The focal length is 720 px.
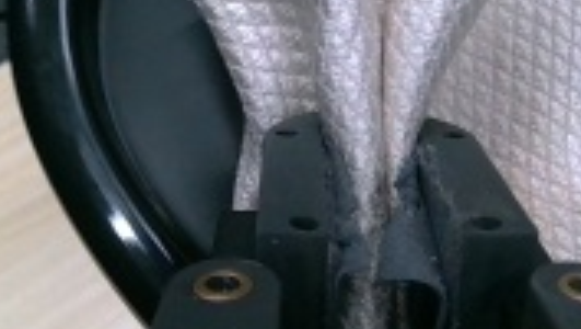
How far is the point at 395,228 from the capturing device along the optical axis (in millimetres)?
95

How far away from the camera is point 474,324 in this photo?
80mm

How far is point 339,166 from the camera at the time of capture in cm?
10.2

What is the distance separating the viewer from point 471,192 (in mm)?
87

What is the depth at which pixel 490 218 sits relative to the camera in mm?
81

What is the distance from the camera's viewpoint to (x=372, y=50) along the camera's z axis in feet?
0.36

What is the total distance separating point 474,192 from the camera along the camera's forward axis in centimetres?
8.7

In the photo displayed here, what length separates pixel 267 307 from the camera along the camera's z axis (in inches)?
2.70
